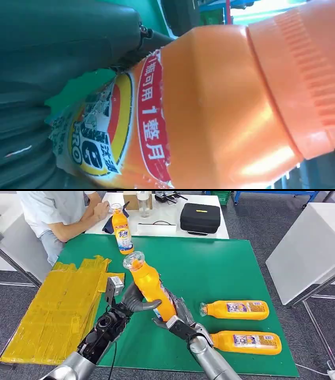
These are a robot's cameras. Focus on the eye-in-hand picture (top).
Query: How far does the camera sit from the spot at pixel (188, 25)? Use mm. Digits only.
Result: 734
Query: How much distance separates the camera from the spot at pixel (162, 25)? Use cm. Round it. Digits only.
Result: 70
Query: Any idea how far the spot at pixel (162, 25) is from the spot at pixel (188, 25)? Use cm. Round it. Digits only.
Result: 11
